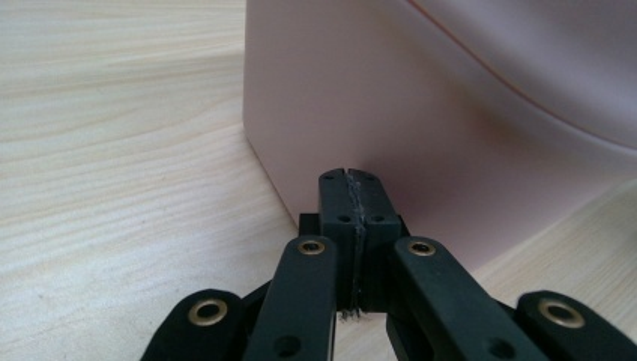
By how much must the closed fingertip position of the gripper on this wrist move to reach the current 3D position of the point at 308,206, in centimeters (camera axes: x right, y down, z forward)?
(-1.4, 0.5, 4.6)

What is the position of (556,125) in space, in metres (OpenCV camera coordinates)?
(0.042, -0.010, 0.058)

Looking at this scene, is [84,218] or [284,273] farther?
[84,218]

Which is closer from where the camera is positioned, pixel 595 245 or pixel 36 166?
pixel 36 166

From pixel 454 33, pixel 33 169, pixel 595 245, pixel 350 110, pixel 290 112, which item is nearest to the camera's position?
pixel 454 33

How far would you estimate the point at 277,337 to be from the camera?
2.01 inches

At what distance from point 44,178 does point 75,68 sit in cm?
9.0

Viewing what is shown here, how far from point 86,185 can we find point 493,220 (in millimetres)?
182

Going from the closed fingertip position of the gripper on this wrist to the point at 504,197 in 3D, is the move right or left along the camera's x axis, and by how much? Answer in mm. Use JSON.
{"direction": "right", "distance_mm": 32}

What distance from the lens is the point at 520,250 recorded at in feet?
0.671

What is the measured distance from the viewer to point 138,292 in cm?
14.1

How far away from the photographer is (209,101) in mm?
221

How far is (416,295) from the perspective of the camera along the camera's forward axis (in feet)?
0.205

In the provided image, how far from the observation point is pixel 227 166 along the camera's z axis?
19.1cm

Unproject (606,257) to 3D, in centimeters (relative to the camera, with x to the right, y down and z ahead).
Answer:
(19.2, 5.2, 21.6)

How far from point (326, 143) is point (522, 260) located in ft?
0.530

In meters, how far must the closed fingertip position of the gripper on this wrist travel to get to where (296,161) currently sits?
0.047

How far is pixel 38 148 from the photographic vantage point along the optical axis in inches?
6.76

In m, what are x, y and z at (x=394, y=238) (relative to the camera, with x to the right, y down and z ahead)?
(0.019, 0.014, 0.080)

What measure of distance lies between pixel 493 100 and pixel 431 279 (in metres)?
0.036

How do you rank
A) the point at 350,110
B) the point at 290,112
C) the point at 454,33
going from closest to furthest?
the point at 454,33, the point at 350,110, the point at 290,112

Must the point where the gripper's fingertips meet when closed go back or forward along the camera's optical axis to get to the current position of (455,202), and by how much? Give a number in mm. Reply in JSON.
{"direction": "back", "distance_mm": 34}

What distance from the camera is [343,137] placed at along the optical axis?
102 millimetres

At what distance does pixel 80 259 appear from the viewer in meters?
0.143

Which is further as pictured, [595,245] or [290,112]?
[595,245]

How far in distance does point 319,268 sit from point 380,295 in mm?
24

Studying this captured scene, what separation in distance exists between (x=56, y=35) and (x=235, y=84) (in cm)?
12.9
